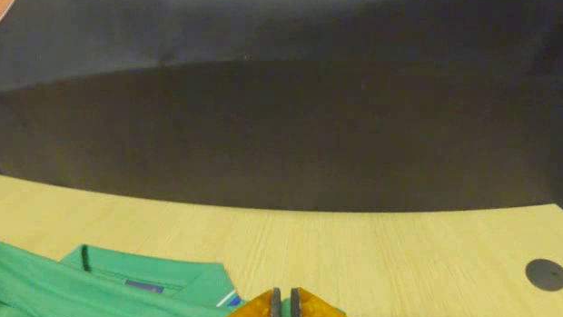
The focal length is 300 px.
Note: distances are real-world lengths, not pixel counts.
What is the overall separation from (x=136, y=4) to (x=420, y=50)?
0.26 meters

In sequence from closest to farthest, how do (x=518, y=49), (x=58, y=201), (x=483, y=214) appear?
(x=518, y=49), (x=483, y=214), (x=58, y=201)

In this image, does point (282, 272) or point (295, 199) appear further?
point (295, 199)

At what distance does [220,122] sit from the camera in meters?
0.26

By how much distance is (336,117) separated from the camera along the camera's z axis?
247 millimetres

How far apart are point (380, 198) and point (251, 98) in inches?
6.99

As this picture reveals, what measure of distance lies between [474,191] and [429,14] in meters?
0.22

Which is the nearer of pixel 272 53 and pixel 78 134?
pixel 272 53

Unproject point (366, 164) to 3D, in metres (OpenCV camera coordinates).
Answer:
(0.082, 0.007, 0.272)

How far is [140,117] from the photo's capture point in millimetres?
273

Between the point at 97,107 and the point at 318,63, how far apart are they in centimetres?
24.3

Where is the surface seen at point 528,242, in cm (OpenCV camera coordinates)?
(27.7, 10.6, 22.2)

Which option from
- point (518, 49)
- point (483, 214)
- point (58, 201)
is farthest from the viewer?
point (58, 201)

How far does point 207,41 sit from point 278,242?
0.22 meters

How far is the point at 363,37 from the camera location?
20.3cm

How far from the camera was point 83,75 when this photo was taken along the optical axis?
255 millimetres

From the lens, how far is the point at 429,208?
0.979 feet

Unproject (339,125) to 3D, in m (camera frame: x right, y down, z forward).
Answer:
(0.051, -0.033, 0.251)

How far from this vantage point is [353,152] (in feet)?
0.87

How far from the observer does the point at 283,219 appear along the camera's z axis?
308 millimetres

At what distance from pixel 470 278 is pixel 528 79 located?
218 mm

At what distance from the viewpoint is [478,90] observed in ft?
0.69
